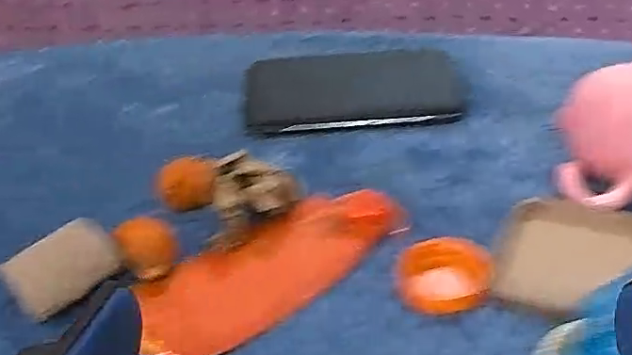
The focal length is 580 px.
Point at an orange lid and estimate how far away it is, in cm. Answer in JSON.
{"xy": [445, 275], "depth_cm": 26.1}
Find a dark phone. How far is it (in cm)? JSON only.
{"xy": [355, 91], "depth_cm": 40.4}
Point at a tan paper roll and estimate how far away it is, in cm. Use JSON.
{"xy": [60, 280], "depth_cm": 24.0}
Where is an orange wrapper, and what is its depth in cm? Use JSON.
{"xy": [253, 289], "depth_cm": 26.3}
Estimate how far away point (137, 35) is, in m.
1.039
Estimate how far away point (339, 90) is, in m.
0.404
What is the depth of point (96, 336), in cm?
8.9
